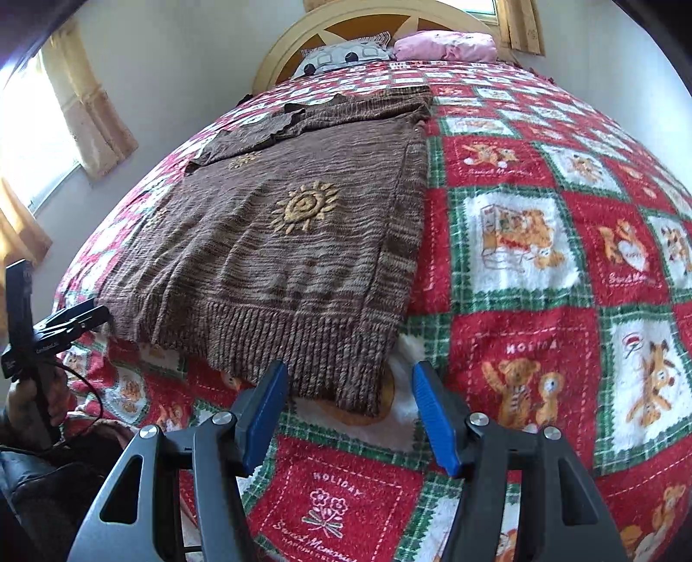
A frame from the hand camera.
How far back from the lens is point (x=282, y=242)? 175 mm
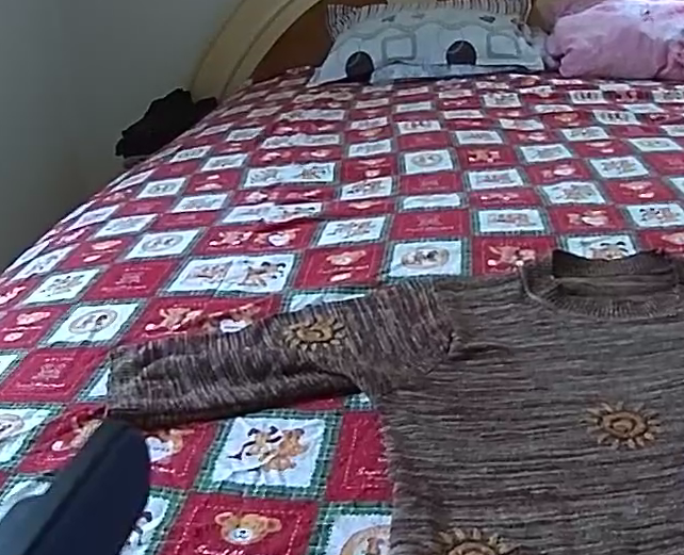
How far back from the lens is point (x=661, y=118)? 1092 mm
